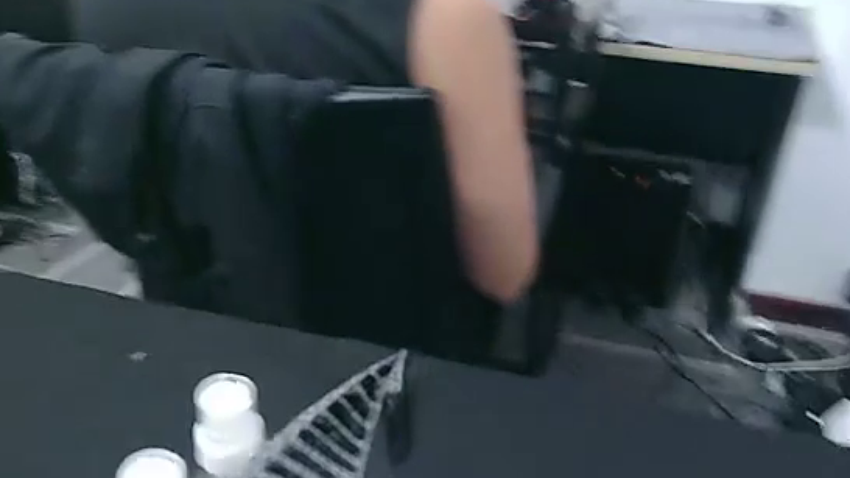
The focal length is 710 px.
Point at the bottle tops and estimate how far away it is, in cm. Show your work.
Position in the image: (226, 418)
Opposite edges: (193, 427), (265, 427)
Size in the image = 265 - 193 = 72 px
True size ≈ 2.6 cm
Depth = focal length × true size / size in the image = 710 × 2.6 / 72 = 25.6 cm
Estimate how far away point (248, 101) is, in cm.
55.9
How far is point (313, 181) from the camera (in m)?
0.59
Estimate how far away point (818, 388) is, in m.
1.28
